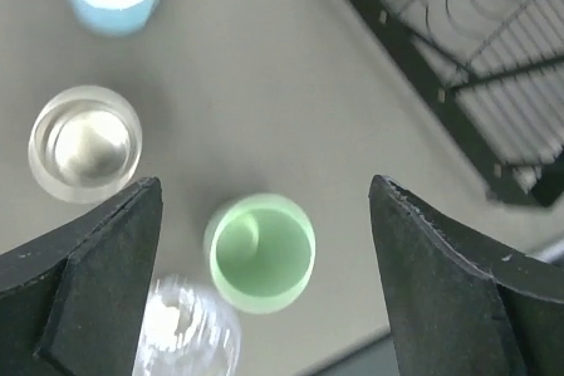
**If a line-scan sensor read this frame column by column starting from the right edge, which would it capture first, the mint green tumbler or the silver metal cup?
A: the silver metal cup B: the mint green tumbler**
B

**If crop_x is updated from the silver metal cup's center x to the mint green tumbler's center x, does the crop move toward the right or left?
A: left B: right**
B

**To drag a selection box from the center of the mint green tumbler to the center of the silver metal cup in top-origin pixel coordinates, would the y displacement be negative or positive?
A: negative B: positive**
A

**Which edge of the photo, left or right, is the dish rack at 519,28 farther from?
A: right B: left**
B

